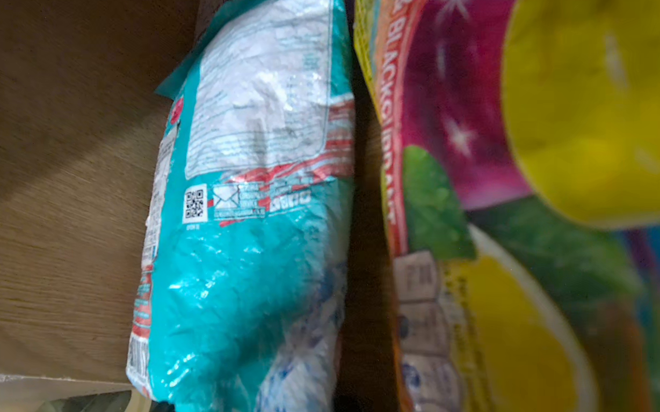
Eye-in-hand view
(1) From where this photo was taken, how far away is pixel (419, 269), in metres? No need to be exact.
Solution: 0.07 metres
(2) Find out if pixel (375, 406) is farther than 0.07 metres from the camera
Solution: yes
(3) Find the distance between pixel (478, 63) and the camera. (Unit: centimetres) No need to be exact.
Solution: 7 centimetres
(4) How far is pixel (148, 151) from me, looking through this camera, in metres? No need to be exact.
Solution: 0.20 metres
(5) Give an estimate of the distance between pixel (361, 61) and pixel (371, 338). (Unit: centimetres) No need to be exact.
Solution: 8 centimetres
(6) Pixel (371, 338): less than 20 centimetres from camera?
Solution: yes
